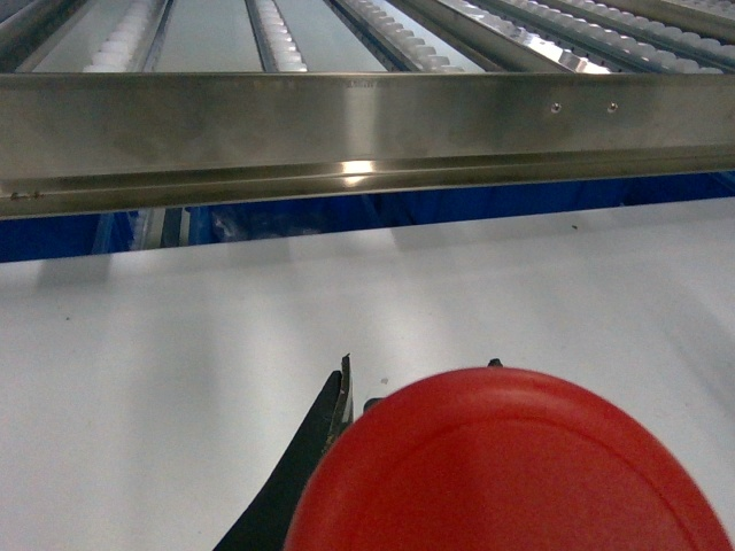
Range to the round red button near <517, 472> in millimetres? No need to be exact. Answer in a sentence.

That's 77 mm.

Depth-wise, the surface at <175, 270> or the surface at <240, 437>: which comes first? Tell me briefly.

Should be the surface at <240, 437>.

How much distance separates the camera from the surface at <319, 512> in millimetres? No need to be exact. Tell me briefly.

Close to 66 mm.

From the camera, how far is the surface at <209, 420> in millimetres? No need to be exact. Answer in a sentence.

It's 338 mm away.

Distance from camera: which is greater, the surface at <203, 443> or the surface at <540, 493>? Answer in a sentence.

The surface at <203, 443> is more distant.

